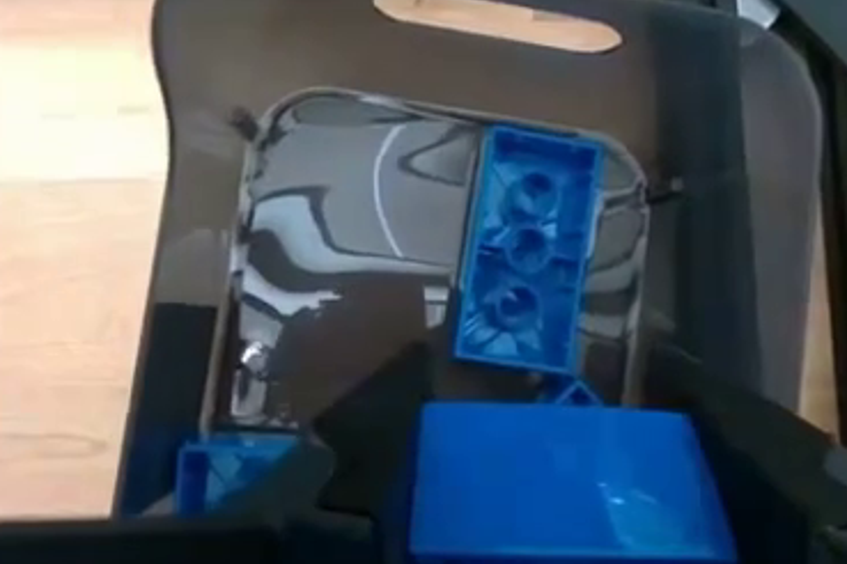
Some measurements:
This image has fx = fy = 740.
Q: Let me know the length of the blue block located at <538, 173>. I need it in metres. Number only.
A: 0.063
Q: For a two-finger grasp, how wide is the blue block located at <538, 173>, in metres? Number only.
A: 0.034
